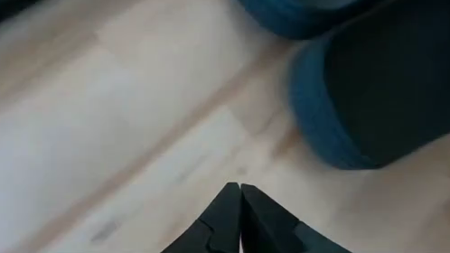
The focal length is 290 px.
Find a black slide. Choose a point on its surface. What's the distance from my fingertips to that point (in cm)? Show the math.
Where the fingertips would meet: pixel (245, 198), depth ~ 11.0 cm
Black slide: pixel (399, 76), depth ~ 15.6 cm
Ahead = object depth - fingertip depth = 15.6 - 11.0 = 4.6 cm
Right of the fingertips ~ 8.8 cm
Down from the fingertips ~ -5.7 cm
Straight-line distance = sqrt(ahead**2 + right**2 + down**2) = sqrt(4.6**2 + 8.8**2 + (-5.7)**2) = 11.4 cm
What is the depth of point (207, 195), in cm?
15.0
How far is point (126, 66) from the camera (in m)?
0.151
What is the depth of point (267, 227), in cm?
7.1
